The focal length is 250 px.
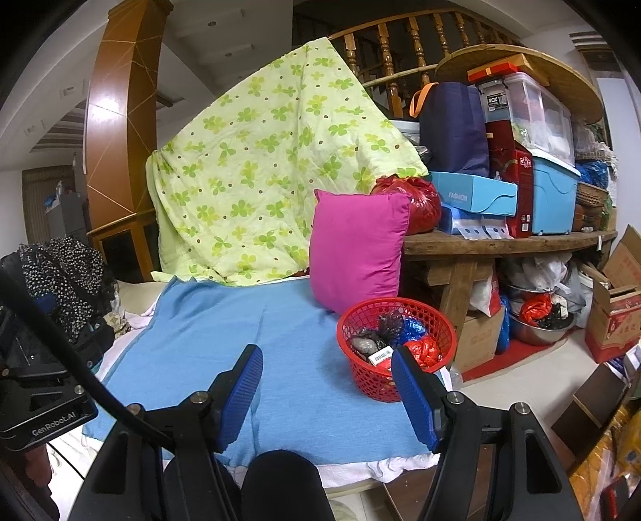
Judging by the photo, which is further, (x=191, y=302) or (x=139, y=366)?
(x=191, y=302)

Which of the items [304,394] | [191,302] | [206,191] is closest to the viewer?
[304,394]

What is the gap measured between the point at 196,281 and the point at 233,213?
1.520 feet

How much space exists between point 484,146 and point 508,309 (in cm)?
78.0

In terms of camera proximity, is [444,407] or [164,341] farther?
[164,341]

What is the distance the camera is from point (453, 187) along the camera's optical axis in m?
0.647

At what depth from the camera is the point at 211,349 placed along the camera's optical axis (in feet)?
2.162

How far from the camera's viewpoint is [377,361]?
0.418 meters

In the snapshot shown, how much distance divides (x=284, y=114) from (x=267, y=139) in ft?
0.570

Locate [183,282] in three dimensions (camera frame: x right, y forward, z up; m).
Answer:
(-0.620, 0.959, 0.002)

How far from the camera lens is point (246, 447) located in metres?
0.384

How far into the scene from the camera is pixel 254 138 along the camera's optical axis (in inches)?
44.73

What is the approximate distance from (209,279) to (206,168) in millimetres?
655

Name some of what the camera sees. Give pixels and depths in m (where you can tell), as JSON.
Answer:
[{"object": "wooden bench", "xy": [505, 245], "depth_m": 0.635}, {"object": "red mesh basket", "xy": [374, 385]}, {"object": "magenta pillow", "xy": [359, 251], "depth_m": 0.597}, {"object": "blue blanket", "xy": [240, 345]}, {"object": "red wrapper", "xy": [423, 351], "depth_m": 0.449}]

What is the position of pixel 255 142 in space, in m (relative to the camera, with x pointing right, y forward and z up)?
(-0.375, 1.143, 0.762)

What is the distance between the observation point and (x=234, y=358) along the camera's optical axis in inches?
24.47

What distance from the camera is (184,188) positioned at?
1146 millimetres

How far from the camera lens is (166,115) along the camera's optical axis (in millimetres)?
2867
